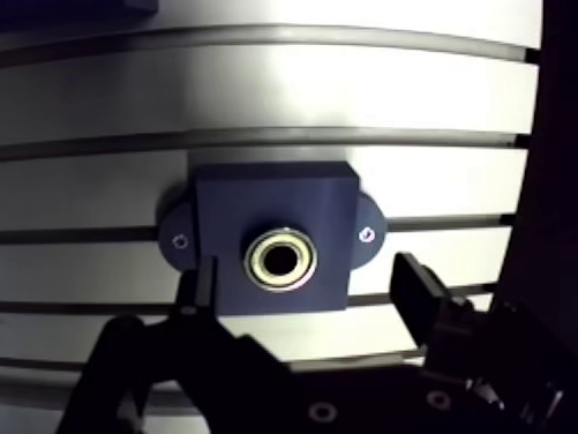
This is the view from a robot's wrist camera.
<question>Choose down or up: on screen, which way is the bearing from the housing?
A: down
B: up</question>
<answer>A</answer>
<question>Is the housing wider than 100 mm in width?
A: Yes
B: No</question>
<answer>B</answer>
